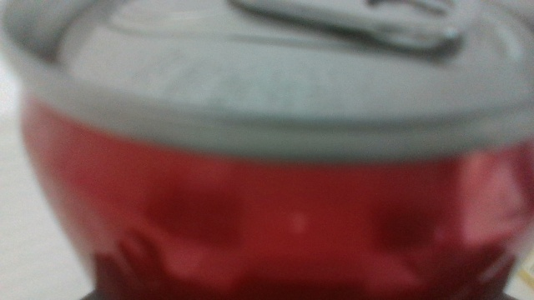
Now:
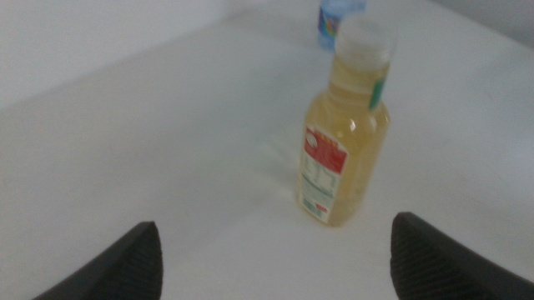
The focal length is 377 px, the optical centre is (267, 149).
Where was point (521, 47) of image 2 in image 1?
out of view
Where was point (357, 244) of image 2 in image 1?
out of view
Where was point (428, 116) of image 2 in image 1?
out of view
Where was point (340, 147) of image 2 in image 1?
out of view
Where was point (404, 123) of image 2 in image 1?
out of view
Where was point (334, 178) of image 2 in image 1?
out of view
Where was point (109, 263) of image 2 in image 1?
on the gripper
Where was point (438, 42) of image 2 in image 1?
out of view
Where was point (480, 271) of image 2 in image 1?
on the gripper
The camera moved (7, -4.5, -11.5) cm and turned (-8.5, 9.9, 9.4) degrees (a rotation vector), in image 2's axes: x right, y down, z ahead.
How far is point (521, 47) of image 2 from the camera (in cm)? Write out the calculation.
Same point in image 1: out of view, so can't triangulate
Depth ≈ 60.2 cm
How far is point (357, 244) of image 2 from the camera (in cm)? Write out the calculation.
Same point in image 1: out of view, so can't triangulate
Depth ≈ 37.5 cm
